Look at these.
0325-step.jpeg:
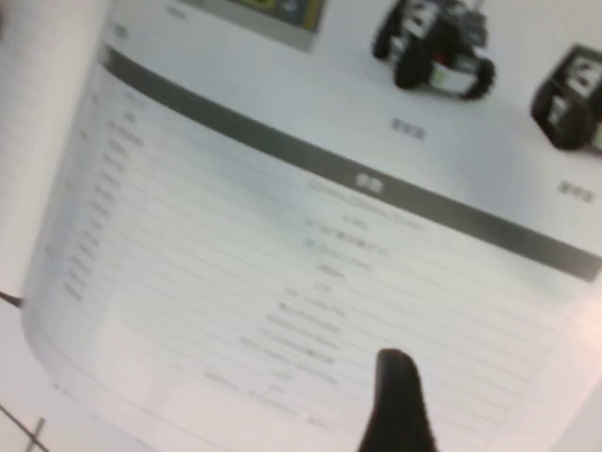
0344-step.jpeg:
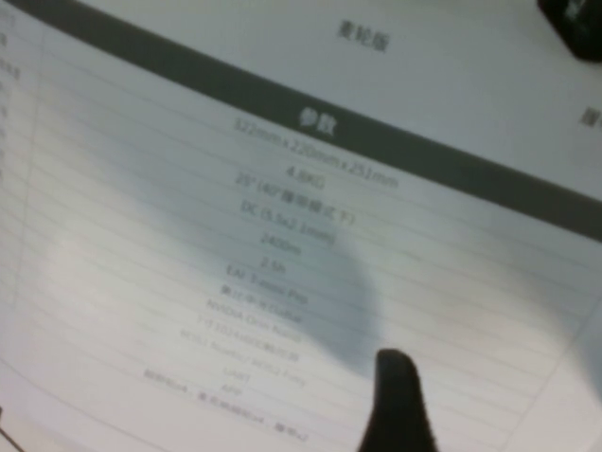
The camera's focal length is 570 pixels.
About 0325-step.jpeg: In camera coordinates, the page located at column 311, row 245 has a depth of 164 millimeters.
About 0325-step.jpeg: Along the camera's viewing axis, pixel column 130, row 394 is 198 millimeters out.
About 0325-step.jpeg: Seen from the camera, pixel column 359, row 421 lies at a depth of 173 millimeters.
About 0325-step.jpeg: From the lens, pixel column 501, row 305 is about 156 millimeters away.
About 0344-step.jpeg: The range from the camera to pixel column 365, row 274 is 122 millimeters.
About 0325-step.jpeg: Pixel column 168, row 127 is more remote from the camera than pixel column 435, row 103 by 25 millimeters.
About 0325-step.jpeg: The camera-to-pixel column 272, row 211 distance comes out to 166 millimeters.
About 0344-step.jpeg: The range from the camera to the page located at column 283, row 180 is 119 millimeters.
